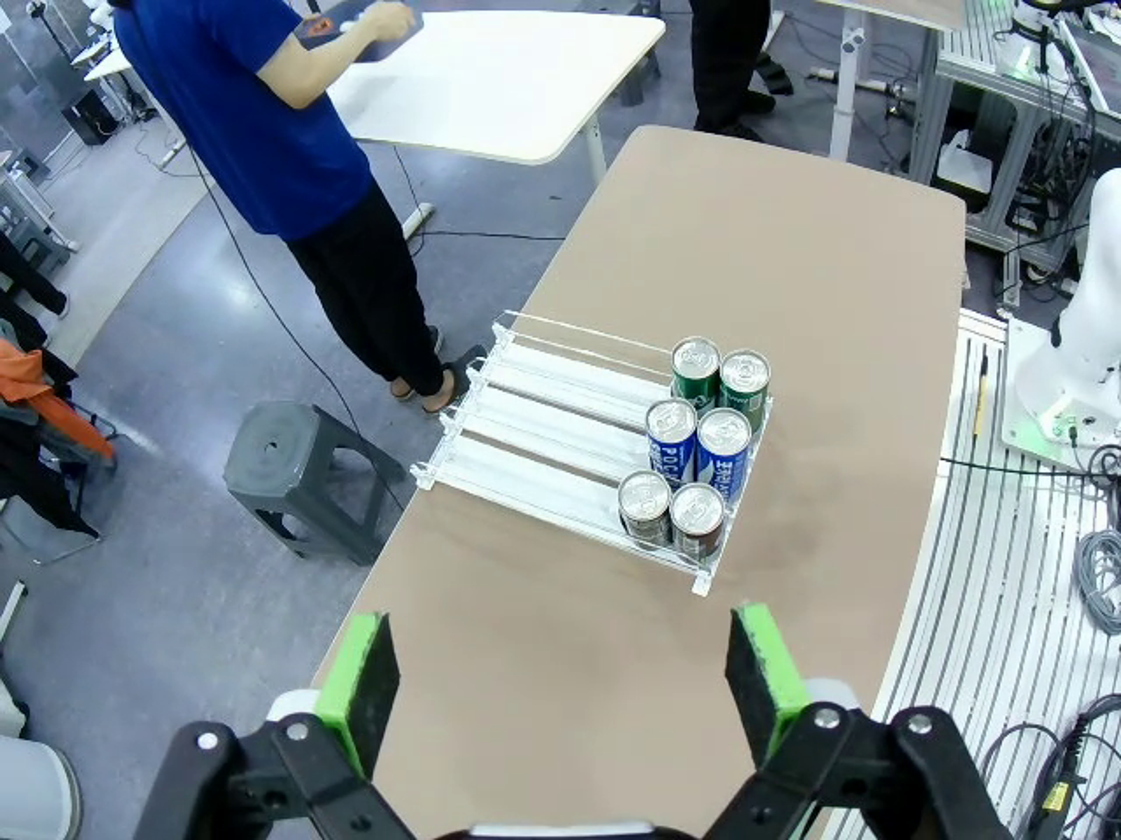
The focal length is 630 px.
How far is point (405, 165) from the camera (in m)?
2.553
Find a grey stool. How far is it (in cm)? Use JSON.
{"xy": [282, 454], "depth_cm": 141.3}
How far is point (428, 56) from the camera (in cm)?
136.5
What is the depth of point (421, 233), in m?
2.309
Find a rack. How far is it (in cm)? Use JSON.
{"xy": [543, 438], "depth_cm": 77.6}
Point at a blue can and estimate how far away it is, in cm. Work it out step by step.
Location: (671, 419)
Opposite edges: (648, 441), (696, 441)
Apparent size = 696 - 648 = 48 px
Real size ≈ 4.6 cm
Depth = focal length × real size / apparent size = 630 × 4.6 / 48 = 60.4 cm
